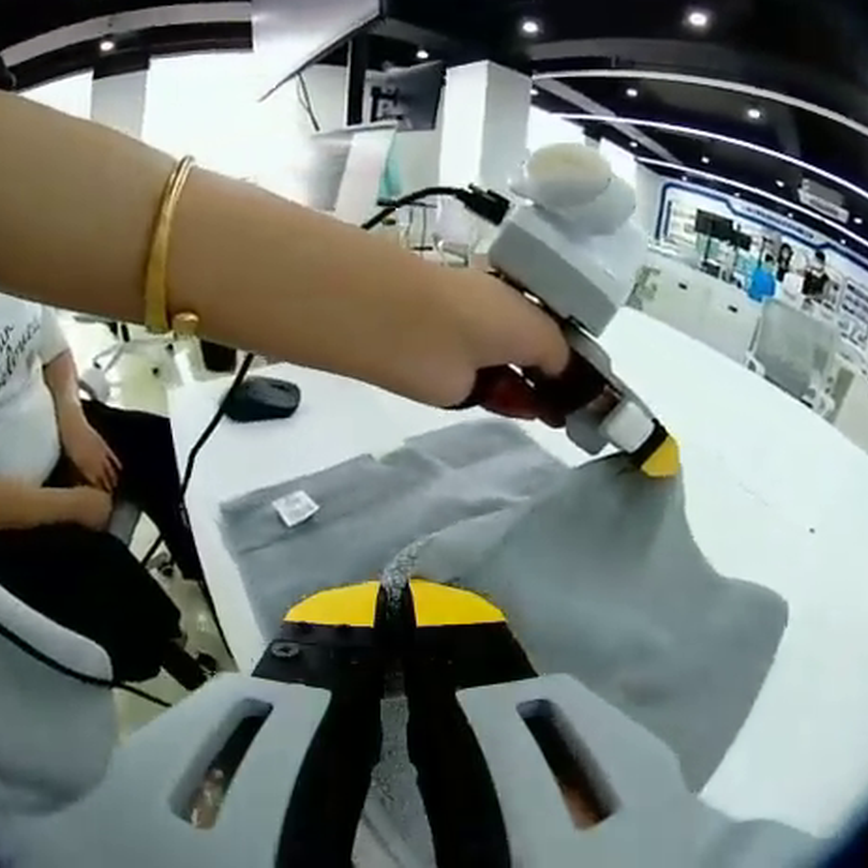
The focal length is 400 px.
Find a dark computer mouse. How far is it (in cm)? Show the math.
Location: (263, 398)
Edge pixels: (229, 400), (299, 400)
Size in pixels = 299 - 229 = 70 px
True size ≈ 8.2 cm
Depth = focal length * true size / size in pixels = 400 * 8.2 / 70 = 46.9 cm
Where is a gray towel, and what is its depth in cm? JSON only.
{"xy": [475, 484], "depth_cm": 37.1}
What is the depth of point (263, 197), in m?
0.115
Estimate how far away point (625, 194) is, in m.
0.125
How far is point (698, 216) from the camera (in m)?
4.041
